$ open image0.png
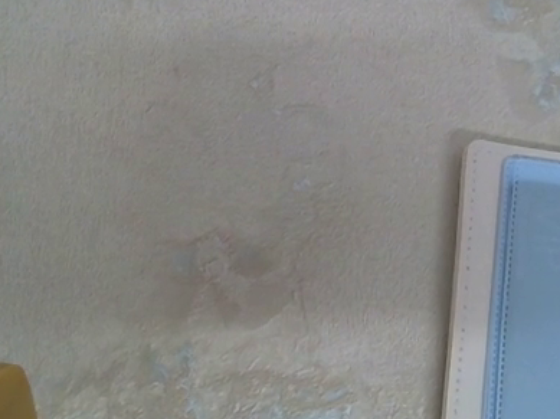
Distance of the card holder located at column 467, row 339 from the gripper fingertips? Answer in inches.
The gap is 3.7 inches.
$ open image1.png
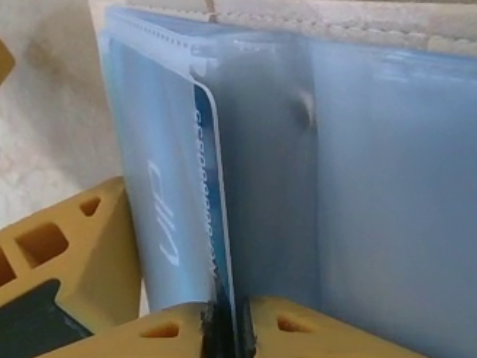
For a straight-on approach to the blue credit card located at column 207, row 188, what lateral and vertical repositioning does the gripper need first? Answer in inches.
You'd go 0.1 inches left and 0.9 inches up.
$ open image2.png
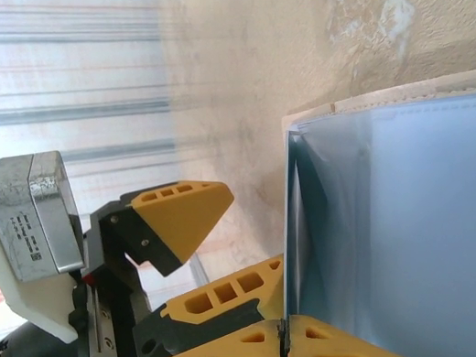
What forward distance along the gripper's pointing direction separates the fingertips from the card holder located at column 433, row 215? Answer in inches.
About 0.4 inches along the axis.
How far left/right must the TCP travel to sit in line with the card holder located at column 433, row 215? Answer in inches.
Should be 1.4 inches right.
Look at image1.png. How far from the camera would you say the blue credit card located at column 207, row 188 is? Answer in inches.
Estimated at 3.5 inches.
